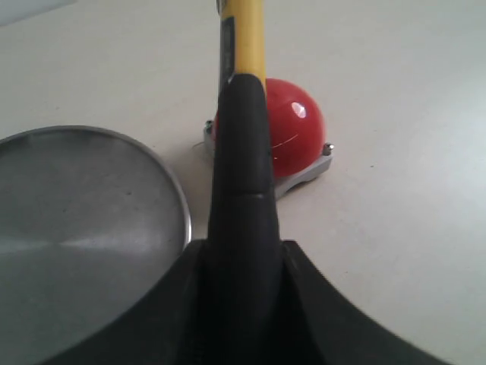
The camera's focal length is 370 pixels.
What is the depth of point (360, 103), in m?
0.380
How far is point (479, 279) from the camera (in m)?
0.285
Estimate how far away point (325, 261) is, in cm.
28.7
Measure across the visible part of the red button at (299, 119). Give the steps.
Physical size ≈ 8.0 cm
Edge pixels: (296, 85), (305, 182)
Size in the image = √((305 − 296)² + (182 − 85)²) = 97 px
